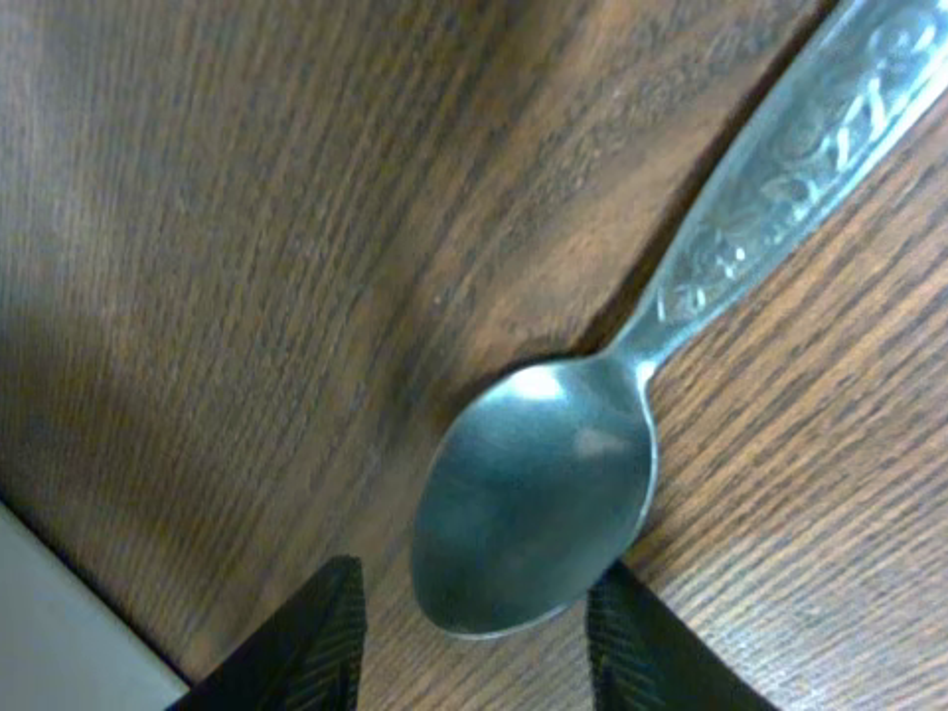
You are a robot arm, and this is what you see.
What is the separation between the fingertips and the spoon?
The fingertips are 2.0cm from the spoon.
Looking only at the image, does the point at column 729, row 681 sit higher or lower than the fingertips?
In the image, the point at column 729, row 681 appears lower than the fingertips.
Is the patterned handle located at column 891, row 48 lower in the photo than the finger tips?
No.
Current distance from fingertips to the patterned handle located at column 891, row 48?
8.2cm away.
